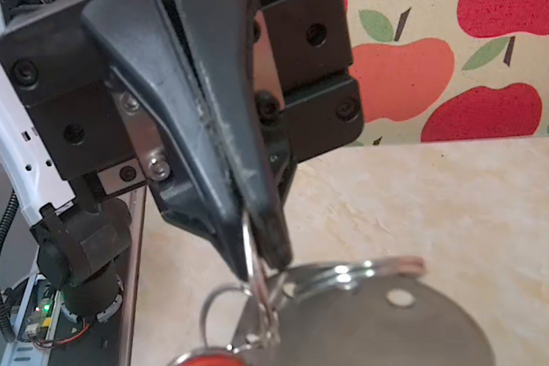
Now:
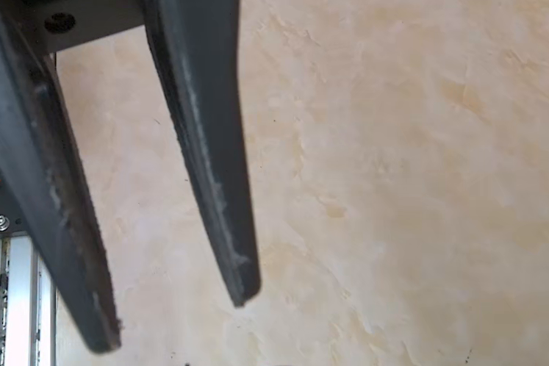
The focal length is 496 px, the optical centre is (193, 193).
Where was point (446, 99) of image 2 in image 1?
[523, 294]
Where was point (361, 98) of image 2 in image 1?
[434, 286]
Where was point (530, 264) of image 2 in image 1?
out of view
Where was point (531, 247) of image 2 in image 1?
out of view
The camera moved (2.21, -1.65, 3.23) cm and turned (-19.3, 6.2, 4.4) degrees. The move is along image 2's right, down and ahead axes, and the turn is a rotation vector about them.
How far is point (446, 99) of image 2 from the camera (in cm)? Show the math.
In image 1: (523, 294)
Lens distortion: small, but non-square pixels can throw off triangulation
Depth ≈ 54.2 cm
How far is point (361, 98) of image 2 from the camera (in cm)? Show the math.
In image 1: (434, 286)
Lens distortion: small, but non-square pixels can throw off triangulation
Depth ≈ 54.4 cm
